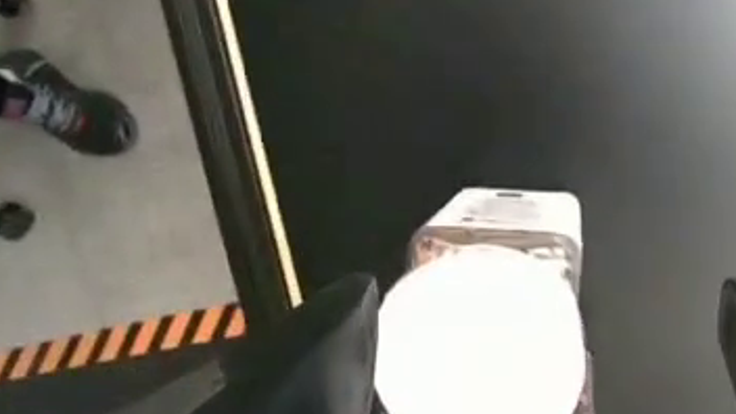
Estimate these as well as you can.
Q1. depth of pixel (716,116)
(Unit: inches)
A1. about 8.6 in

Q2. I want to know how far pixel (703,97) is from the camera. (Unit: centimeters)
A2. about 22.0 cm

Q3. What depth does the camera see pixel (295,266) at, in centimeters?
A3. about 28.7 cm

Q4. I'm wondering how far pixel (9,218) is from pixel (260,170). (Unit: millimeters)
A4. about 1197 mm

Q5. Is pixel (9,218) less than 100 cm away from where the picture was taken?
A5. no

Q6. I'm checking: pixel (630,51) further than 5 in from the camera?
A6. yes

